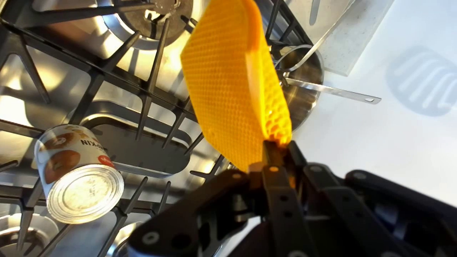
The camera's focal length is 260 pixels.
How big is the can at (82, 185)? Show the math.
Actual size ~ 12.5 cm
Edge pixels: (68, 124), (91, 220)
Size in pixels = sqrt((91 - 68)**2 + (220 - 124)**2) = 99 px
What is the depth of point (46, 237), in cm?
44.3
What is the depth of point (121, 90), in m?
0.433
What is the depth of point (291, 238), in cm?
7.5
